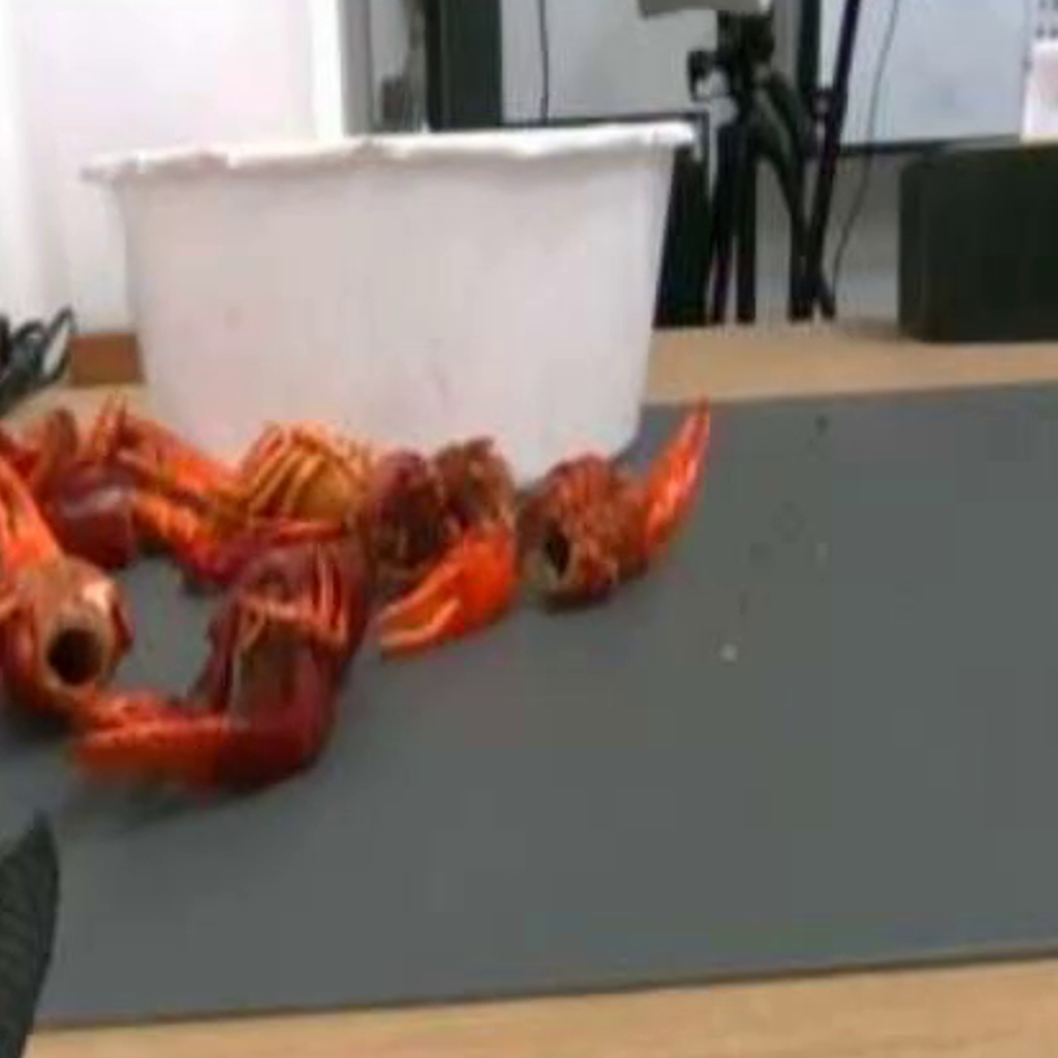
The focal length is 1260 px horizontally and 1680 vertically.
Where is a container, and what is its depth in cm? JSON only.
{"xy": [416, 293], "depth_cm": 38.9}
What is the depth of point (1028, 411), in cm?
50.8
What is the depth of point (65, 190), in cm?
70.7
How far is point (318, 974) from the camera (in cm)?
19.4
